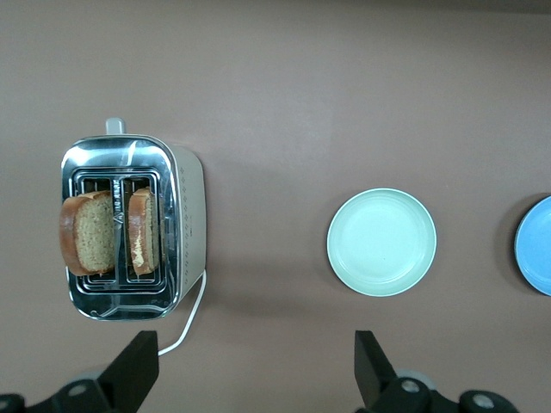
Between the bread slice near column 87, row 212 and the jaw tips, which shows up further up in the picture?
the bread slice near column 87, row 212

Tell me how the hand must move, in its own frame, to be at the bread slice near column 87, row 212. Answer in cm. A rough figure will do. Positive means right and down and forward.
[-23, -4, 25]

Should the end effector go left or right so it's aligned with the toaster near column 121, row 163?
left

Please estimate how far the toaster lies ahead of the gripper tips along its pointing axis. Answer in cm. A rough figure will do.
27

